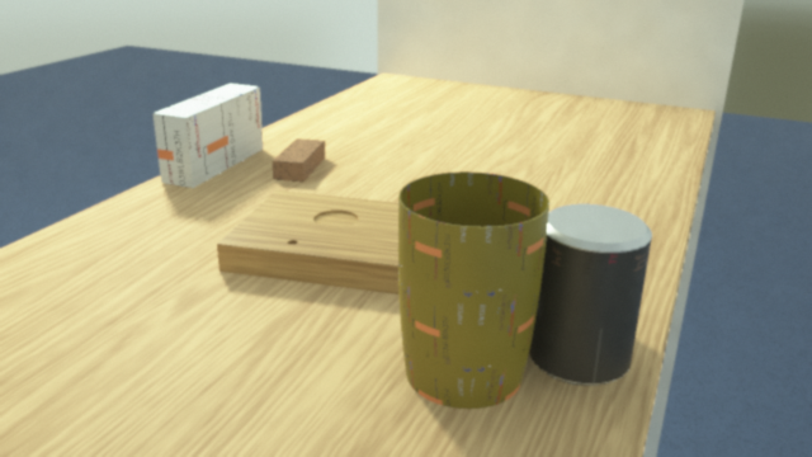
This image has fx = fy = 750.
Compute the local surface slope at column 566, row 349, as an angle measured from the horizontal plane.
90 deg.

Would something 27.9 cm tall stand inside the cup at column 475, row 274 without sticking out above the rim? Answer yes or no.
No.

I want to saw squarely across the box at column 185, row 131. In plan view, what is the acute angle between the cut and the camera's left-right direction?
20 deg.

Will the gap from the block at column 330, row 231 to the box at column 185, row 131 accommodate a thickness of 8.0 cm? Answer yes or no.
Yes.

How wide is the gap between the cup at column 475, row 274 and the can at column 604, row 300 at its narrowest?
0.3 cm.

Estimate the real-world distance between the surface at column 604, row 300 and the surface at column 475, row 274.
9.9 cm.

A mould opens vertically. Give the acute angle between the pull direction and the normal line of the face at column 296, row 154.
0 deg.

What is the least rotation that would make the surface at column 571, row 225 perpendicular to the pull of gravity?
0 deg.

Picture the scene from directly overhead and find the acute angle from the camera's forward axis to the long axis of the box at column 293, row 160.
10 deg.

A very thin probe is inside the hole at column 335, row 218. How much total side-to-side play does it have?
4.3 cm.

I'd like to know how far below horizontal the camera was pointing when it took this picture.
24 deg.

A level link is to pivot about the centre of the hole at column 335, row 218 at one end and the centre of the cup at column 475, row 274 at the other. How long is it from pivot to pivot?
23.6 cm.

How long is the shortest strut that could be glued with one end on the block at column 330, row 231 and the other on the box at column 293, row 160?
9.7 cm.

